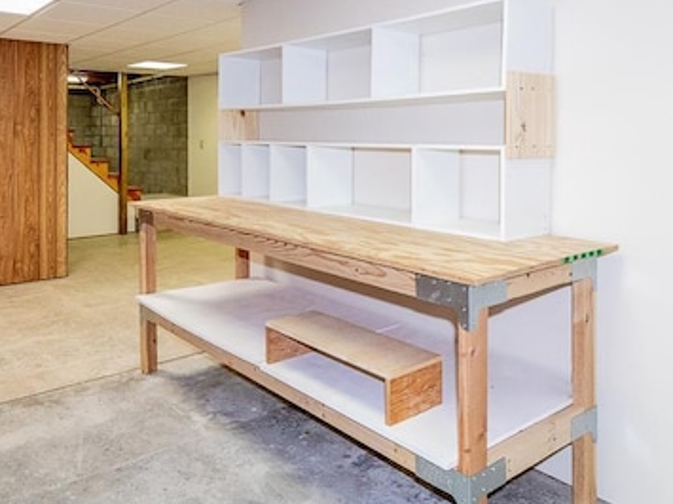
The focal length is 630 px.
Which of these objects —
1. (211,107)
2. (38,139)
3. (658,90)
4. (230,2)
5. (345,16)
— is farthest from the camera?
(211,107)

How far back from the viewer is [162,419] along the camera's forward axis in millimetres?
2946

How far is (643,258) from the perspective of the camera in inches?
92.4

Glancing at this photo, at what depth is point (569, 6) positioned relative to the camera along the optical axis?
2.43 m

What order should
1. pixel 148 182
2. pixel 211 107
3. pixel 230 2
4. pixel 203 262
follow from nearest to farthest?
pixel 230 2, pixel 203 262, pixel 211 107, pixel 148 182

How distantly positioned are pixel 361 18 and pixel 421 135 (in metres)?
0.72

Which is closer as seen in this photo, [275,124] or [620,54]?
[620,54]

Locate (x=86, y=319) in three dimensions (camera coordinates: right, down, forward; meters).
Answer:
(-1.84, 0.50, 4.47)

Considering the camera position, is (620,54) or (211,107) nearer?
(620,54)

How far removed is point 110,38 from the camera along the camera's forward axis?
517 centimetres

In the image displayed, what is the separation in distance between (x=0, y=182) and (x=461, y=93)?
176 inches

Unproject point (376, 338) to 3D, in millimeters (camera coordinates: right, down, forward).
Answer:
(139, 323, 2476)

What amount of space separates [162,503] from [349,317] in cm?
122

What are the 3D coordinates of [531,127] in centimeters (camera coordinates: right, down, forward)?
(69, -45, 239)

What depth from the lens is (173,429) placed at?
2867 millimetres

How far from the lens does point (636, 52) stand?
7.51 feet

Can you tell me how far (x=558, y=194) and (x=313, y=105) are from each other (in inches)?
47.0

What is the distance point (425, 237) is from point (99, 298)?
354cm

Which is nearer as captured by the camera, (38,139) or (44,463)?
(44,463)

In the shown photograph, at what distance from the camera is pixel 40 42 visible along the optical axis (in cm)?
529

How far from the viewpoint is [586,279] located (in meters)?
2.29

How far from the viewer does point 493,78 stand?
2716 mm

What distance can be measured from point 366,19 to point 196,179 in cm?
697
